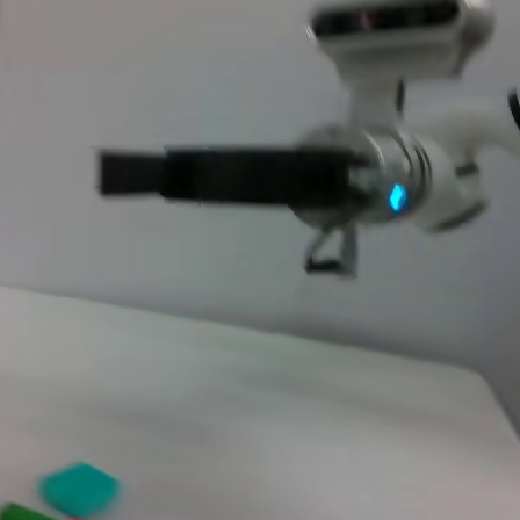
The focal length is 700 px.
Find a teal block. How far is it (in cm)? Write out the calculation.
Pixel: (80, 490)
Opposite edges: (50, 475), (108, 505)
Apparent size = sqrt((108 - 50)^2 + (505 - 475)^2) = 65 px
Real size: about 3.8 cm
Depth = focal length * real size / apparent size = 700 * 3.8 / 65 = 40.9 cm
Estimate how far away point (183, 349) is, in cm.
70.5
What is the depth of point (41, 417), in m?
0.507
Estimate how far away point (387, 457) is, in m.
0.515
